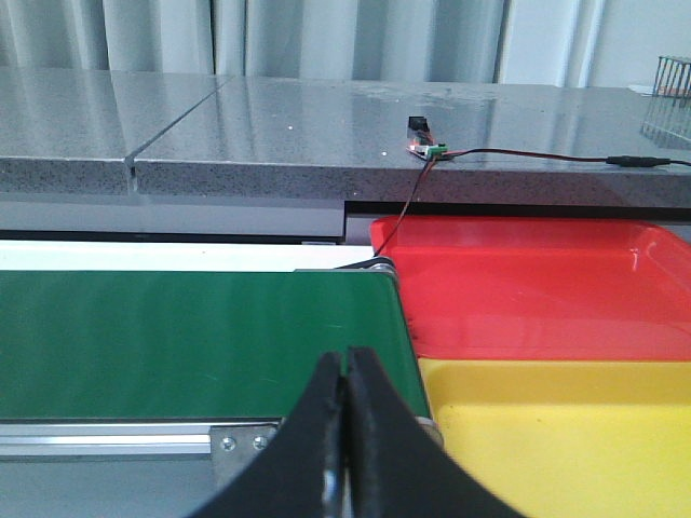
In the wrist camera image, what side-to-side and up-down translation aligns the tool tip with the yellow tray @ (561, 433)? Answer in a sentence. Go 139mm to the right and 166mm down.
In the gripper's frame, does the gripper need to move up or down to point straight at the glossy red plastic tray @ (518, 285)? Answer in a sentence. The gripper should go down.
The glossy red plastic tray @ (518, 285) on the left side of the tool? No
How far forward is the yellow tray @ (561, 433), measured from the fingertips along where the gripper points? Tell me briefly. Still 188mm.
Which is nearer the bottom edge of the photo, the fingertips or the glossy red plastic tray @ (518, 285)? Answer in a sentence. The fingertips are closer to the bottom edge than the glossy red plastic tray @ (518, 285).
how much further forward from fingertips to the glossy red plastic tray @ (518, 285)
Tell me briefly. About 387mm, forward only.
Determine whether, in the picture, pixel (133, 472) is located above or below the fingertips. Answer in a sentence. Pixel (133, 472) appears below the fingertips in the picture.
